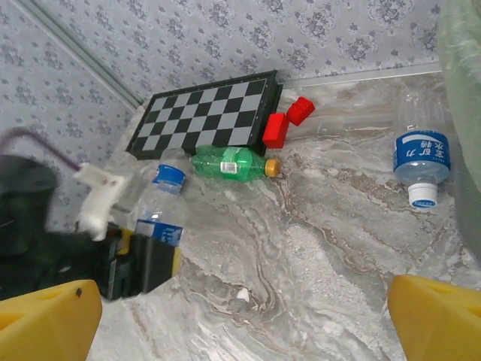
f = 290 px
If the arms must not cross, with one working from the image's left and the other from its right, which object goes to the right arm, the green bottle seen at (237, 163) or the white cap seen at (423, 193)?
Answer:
the white cap
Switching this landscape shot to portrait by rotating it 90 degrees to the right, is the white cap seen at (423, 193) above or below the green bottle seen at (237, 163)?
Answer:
below
